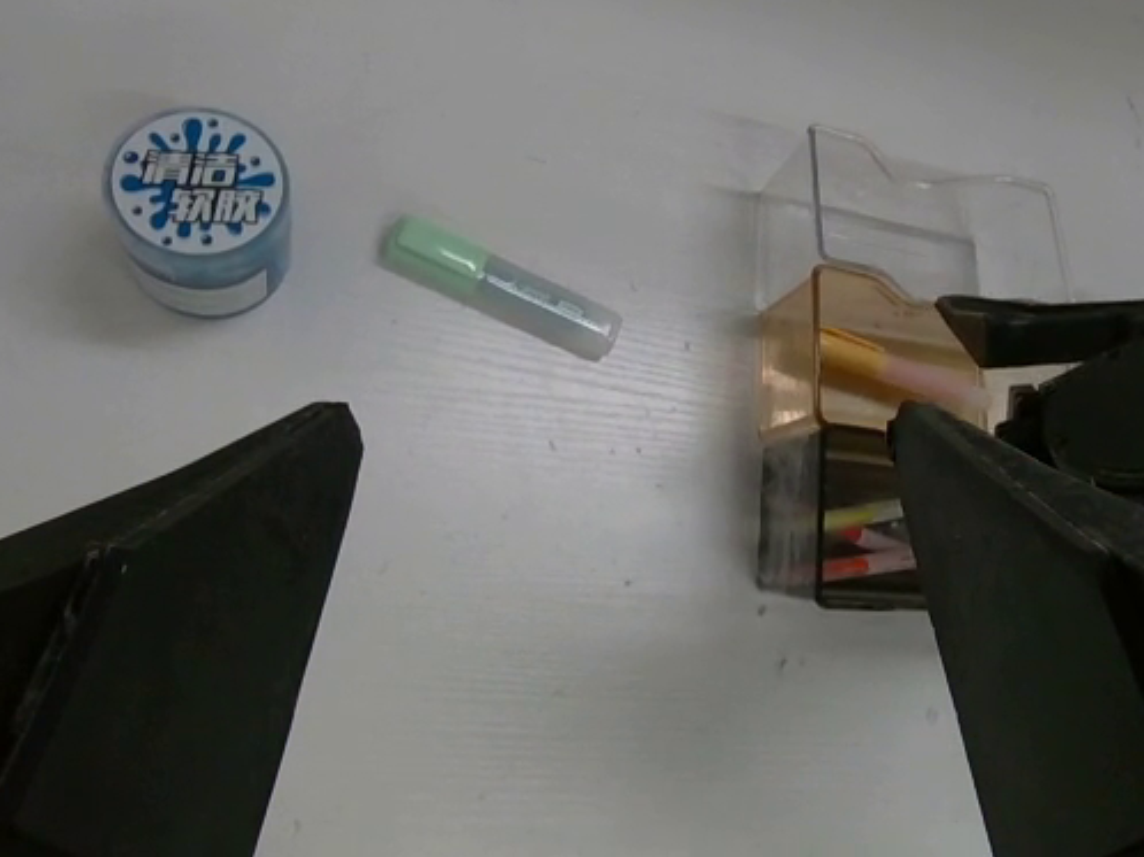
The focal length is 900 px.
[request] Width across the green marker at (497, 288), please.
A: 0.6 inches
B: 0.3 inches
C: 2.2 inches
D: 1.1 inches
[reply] D
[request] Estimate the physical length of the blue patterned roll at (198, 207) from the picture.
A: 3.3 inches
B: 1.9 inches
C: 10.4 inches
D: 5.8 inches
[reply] A
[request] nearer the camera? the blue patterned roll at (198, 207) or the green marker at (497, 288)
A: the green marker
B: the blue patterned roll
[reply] B
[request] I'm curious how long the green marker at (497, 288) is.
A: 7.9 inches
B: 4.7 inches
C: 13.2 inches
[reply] B
